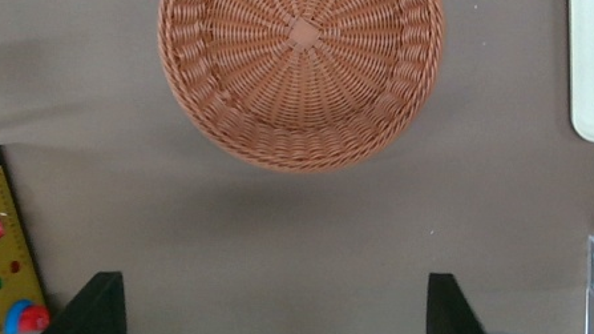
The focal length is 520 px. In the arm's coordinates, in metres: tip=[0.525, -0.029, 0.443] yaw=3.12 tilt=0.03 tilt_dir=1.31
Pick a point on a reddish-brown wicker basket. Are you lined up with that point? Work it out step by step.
Reddish-brown wicker basket: pixel (302, 29)
Where the gripper would land: (308, 88)
Error right in the picture ≈ -0.005 m
Error up in the picture ≈ 0.066 m
Picture right, in the arm's axes = (cos(yaw), sin(yaw)) = (cos(3.12), sin(3.12)) = (-1.000, 0.022)
Picture up, in the arm's axes = (-sin(yaw), cos(yaw)) = (-0.022, -1.000)
Move = error right × picture right + error up × picture up = -0.005 × (-1.000, 0.022) + 0.066 × (-0.022, -1.000) = (0.004, -0.066) m
New position = tip + move = (0.525, -0.029) + (0.004, -0.066) = (0.529, -0.095) m
Length of the move = √(0.004² + (-0.066)²) = 0.066 m
Lined up (within 0.02 m)? 0.066 ≥ 0.02, so no
